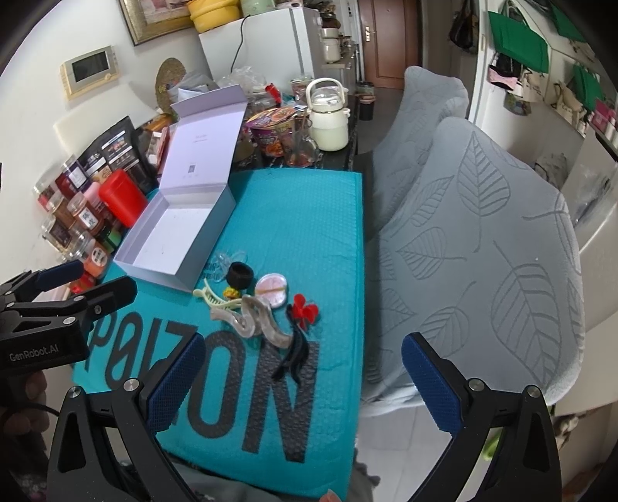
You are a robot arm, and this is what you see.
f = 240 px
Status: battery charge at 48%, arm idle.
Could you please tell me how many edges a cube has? Twelve edges.
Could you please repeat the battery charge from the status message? 48%
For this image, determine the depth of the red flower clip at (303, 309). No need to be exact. 32 centimeters
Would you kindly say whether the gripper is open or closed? It's open.
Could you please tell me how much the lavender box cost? Sorry, the photo can't show that.
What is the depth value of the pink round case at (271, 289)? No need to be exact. 36 centimeters
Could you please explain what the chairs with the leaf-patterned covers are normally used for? They are normally used for sitting on.
